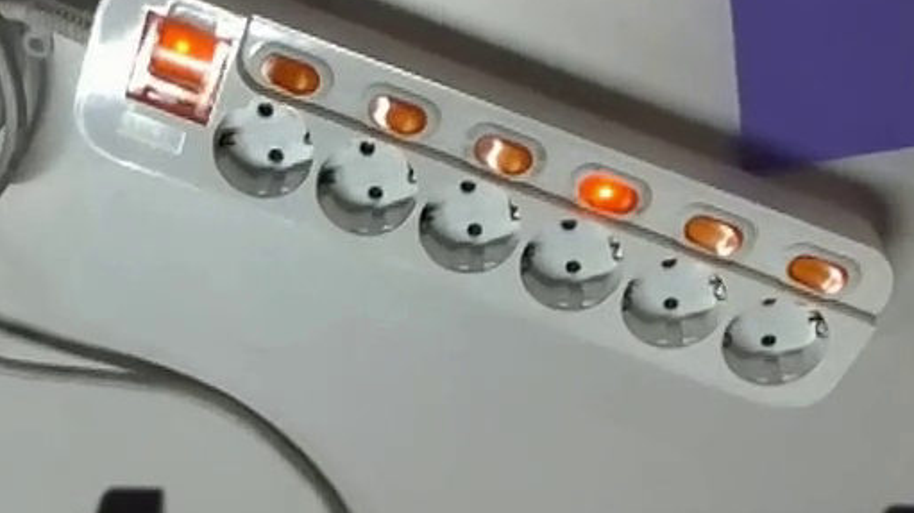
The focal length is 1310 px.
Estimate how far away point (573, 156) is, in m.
0.485
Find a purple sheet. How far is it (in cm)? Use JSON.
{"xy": [893, 61], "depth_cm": 48.1}
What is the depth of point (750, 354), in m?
0.524
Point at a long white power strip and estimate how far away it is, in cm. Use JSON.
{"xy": [600, 231], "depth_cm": 50.1}
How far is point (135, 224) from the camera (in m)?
0.568
